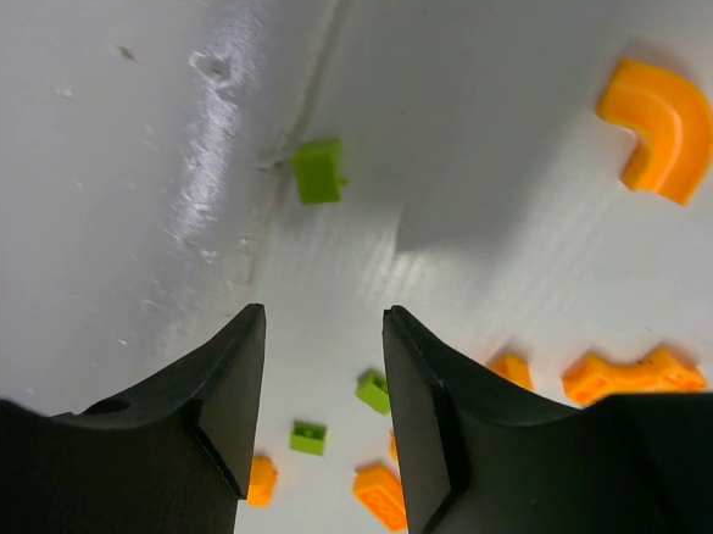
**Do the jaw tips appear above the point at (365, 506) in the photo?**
Yes

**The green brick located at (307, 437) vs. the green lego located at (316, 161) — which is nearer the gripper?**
The green lego

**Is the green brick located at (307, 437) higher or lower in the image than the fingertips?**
Lower

